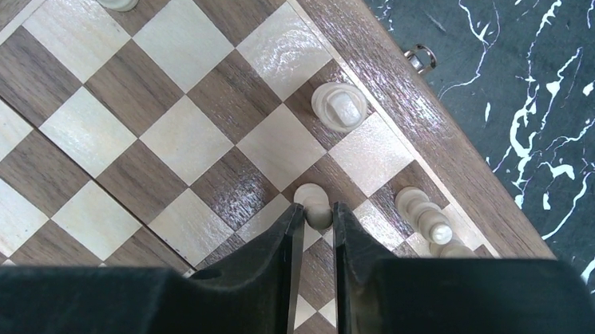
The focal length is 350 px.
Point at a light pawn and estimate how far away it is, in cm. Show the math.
Location: (314, 198)
Opposite edges: (302, 184), (329, 227)
Size in the image = √((329 − 302)² + (227 − 184)²) = 51 px
True size ≈ 2.4 cm
Depth = focal length × true size ÷ size in the image = 350 × 2.4 ÷ 51 = 16.5 cm
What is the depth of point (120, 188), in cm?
15.8
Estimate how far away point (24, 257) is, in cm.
16.3
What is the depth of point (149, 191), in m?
0.160
